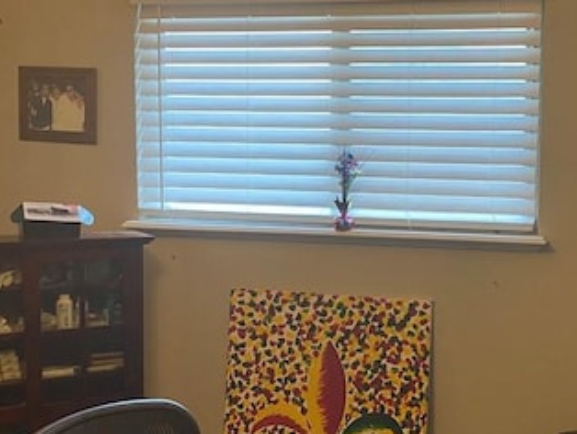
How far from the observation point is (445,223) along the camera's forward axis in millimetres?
2838

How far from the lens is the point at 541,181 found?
8.86 ft

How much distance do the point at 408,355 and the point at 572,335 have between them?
1.91 ft

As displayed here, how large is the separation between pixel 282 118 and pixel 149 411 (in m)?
1.57

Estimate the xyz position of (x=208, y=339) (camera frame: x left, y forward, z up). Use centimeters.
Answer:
(31, 319, -48)

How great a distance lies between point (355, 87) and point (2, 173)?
1.52m

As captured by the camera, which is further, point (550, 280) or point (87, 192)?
point (87, 192)

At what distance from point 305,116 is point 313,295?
2.18 feet

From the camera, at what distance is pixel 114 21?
3239mm

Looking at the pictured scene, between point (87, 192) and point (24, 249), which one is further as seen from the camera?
point (87, 192)

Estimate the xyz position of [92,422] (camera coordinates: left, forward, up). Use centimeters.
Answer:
(38, 162, -40)

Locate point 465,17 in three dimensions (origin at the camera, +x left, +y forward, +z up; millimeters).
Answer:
(-617, 2761, 695)

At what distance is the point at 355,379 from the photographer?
292cm

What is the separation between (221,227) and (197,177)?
0.23m

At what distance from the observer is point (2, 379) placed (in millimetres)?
2866

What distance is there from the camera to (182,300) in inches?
127

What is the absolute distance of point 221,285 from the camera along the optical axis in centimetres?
316

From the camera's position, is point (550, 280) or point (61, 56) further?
point (61, 56)

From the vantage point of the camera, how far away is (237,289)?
311 cm

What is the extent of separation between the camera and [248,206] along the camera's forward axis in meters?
3.13

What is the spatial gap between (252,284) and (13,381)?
88cm
